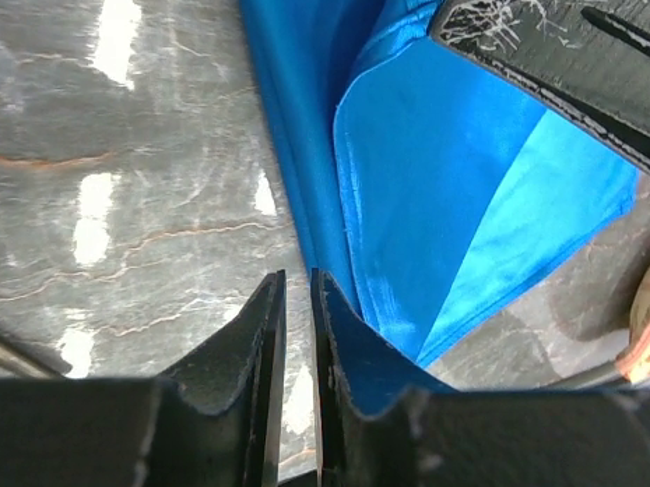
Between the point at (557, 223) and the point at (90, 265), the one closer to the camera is the point at (90, 265).
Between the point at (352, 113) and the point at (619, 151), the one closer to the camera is the point at (619, 151).
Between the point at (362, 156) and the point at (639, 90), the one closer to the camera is the point at (639, 90).
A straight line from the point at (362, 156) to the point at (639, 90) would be nine centimetres long.
